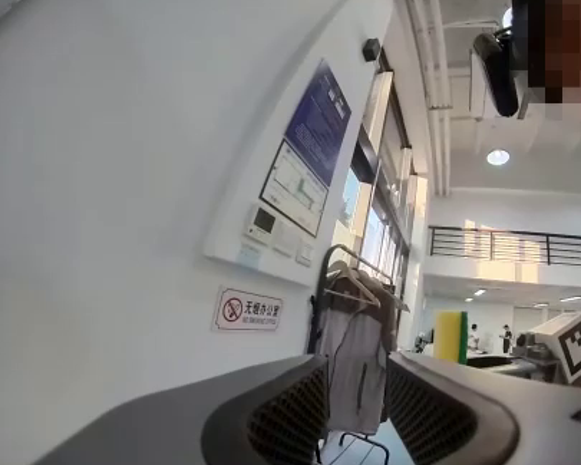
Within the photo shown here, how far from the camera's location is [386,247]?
2603 mm

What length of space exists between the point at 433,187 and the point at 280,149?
4.980 m

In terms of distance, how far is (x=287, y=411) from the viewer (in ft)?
0.218

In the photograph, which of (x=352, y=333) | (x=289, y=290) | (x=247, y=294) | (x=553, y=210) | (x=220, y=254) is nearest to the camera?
(x=220, y=254)

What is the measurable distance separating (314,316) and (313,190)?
495 mm

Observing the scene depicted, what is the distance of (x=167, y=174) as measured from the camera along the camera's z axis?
0.471m

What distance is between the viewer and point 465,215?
3.774 meters

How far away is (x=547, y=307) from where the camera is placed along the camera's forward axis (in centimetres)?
245.9

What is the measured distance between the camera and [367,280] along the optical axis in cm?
97.6

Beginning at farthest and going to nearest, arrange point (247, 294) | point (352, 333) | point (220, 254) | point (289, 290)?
point (352, 333) → point (289, 290) → point (247, 294) → point (220, 254)

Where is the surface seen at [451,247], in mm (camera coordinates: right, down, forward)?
(3400, 298, 3782)

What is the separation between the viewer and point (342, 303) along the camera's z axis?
0.999 m

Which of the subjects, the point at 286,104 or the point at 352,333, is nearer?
the point at 286,104

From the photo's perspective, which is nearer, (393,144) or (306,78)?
(306,78)

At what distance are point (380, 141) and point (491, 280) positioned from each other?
3.733m

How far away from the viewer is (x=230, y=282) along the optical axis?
61.0 centimetres

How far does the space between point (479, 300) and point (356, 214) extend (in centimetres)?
423.9

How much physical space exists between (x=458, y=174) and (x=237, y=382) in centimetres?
571.7

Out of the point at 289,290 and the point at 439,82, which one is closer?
the point at 289,290

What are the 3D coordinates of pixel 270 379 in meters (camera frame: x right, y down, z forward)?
(-0.010, 0.053, 0.072)

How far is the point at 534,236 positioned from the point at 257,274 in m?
5.408

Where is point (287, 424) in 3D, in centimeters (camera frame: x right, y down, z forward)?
(-0.6, 7.0, 6.5)

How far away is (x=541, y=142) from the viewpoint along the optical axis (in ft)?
8.224
